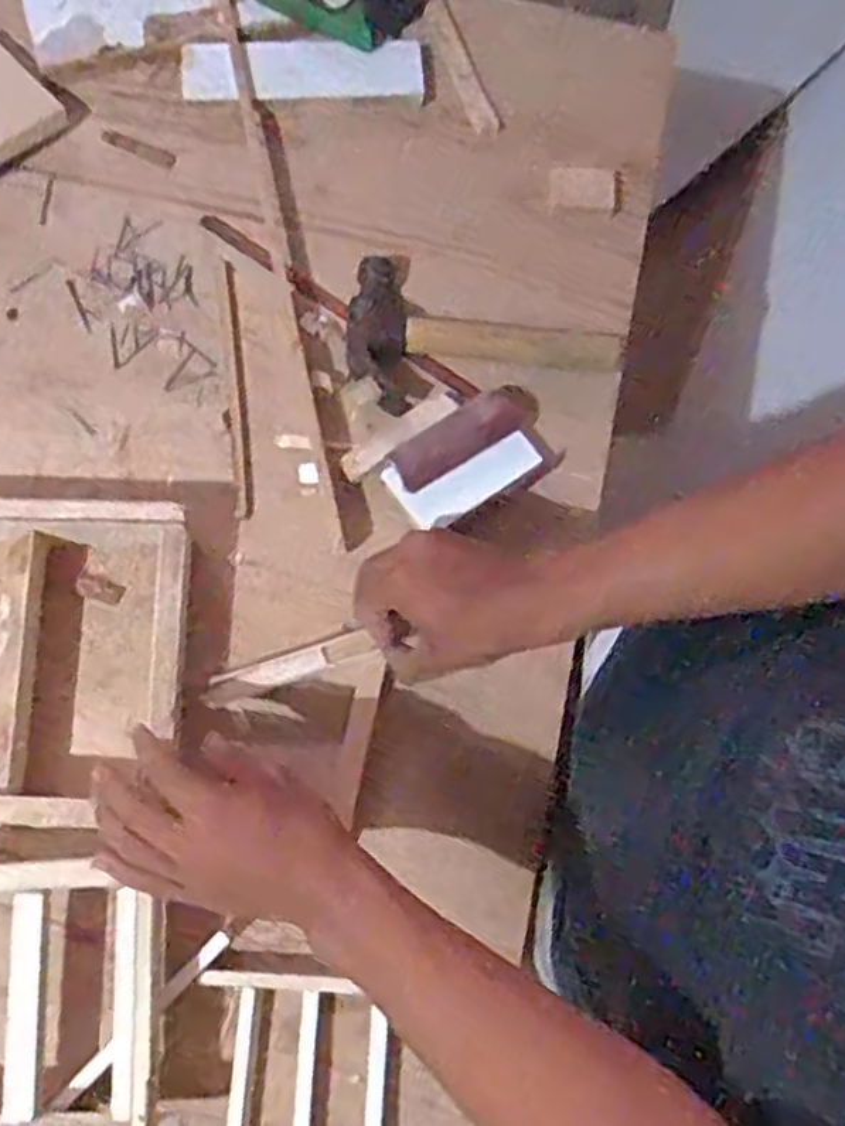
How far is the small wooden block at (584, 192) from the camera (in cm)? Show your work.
Edge pixels: (547, 185), (620, 192)
Real size ~ 6.4 cm
Apparent size = sqrt((620 - 547)**2 + (192 - 185)**2) = 73 px
Focal length ~ 900 px
Depth = focal length * real size / apparent size = 900 * 6.4 / 73 = 78.9 cm
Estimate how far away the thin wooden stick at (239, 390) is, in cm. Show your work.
Edge pixels: (226, 261), (246, 520)
Real size ~ 21.1 cm
Apparent size = sqrt((246 - 226)**2 + (520 - 261)**2) = 260 px
Depth = focal length * real size / apparent size = 900 * 21.1 / 260 = 73.0 cm
